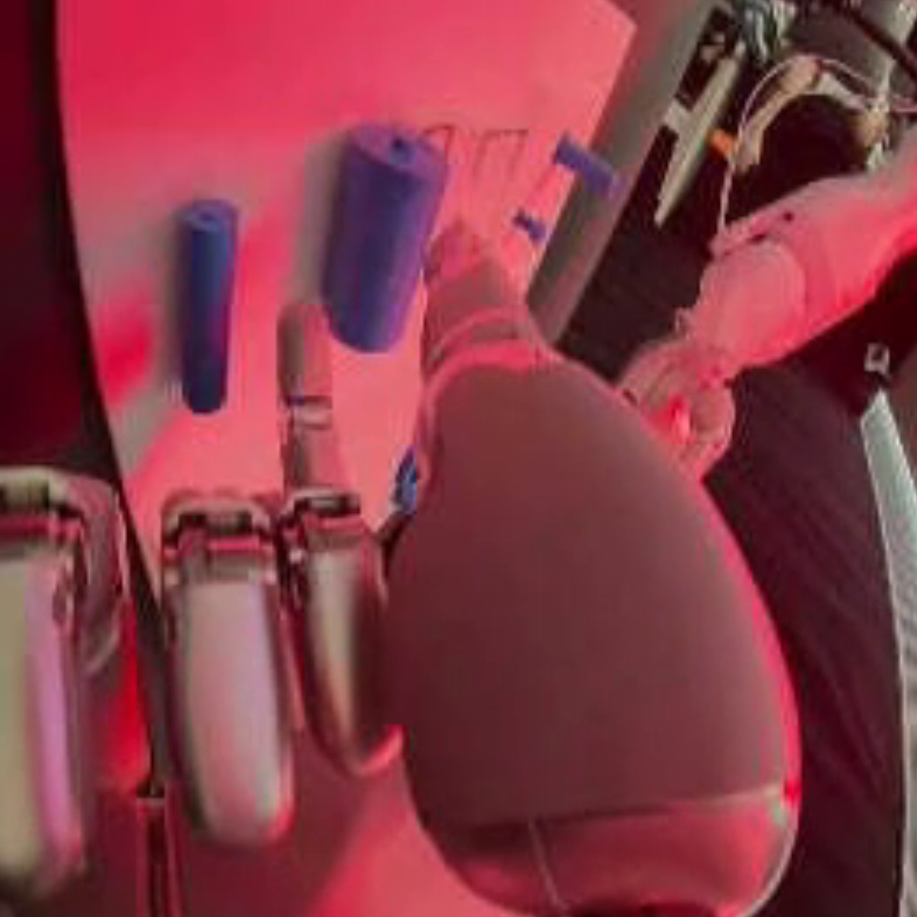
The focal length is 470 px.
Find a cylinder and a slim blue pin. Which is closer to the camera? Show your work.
Cylinder: at (379, 236), depth ≈ 14.1 cm
Slim blue pin: at (208, 299), depth ≈ 10.6 cm
Depths: 10.6 < 14.1
Closer to the camera: slim blue pin
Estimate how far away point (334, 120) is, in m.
0.130
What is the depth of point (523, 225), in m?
0.278
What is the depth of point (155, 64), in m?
0.079
